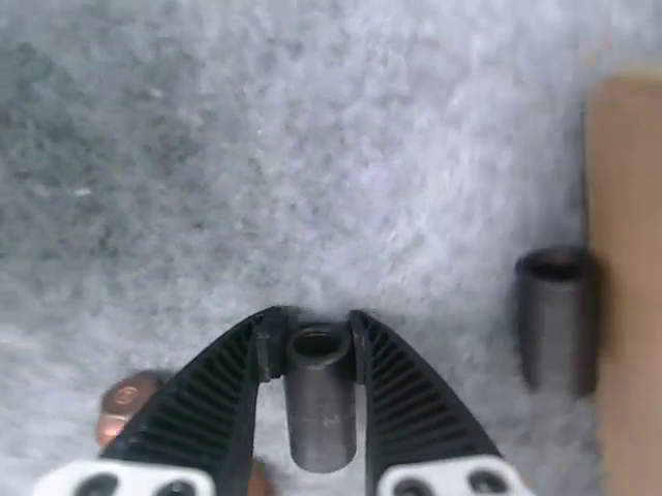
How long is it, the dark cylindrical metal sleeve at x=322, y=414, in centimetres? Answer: 3.8 cm
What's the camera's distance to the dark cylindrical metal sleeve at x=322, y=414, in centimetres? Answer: 11.0 cm
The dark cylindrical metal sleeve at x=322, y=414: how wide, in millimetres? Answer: 17 mm
